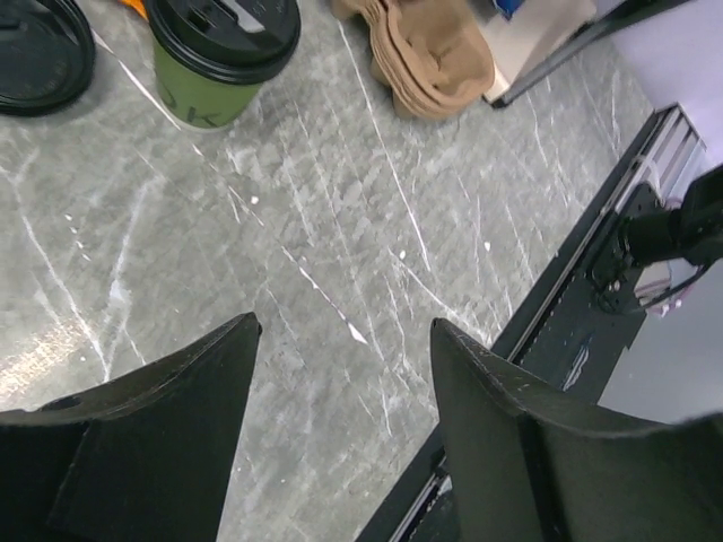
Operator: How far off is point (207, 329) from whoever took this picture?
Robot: Approx. 12.8 inches.
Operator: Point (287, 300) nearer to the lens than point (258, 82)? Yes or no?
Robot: No.
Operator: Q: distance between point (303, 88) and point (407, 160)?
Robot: Approx. 4.6 inches.
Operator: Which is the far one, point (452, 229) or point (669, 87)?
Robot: Point (669, 87).
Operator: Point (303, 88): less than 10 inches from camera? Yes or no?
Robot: No.
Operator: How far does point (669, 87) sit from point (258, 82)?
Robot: Approx. 28.0 inches.
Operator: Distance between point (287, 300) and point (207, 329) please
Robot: Approx. 2.6 inches.
